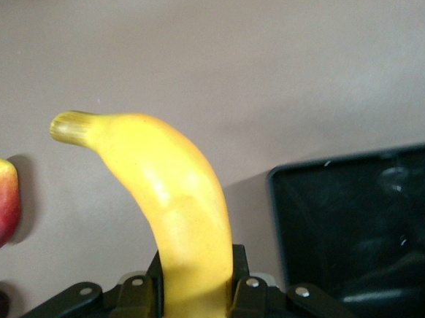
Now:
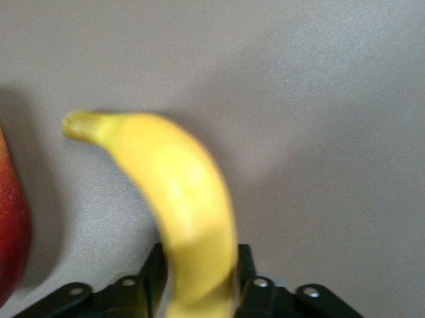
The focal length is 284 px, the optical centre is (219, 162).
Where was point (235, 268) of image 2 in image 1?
moved
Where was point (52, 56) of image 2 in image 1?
[45, 148]
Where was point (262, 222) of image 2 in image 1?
[116, 243]
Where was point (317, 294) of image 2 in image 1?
on the gripper
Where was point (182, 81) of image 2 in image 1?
[96, 173]
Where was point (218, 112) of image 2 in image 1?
[108, 191]
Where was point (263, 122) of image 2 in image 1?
[126, 200]
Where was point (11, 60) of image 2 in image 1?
[28, 146]
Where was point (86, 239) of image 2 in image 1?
[41, 229]
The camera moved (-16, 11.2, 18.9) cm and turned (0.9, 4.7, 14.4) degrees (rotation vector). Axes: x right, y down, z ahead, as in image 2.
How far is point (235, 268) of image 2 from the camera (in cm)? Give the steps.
In image 1: it moved, so can't triangulate
Depth by eye ≈ 14.5 cm
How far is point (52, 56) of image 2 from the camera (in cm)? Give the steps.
In image 1: (45, 148)
Lens distortion: small
With the camera's turn undone = (45, 148) rotated by (-0.9, -4.7, -14.4) degrees = (14, 201)
Disparity in y = 201 − 56 = 145 px
Pixels from centre = 201 − 162 = 39 px
Depth = (focal length × move down − pixels from centre × move ahead) / disparity = (284 × 11.2 − 39 × 18.9) / 145 = (3180.8 − 737.1) / 145 = 2443.7 / 145 = 16.9 cm
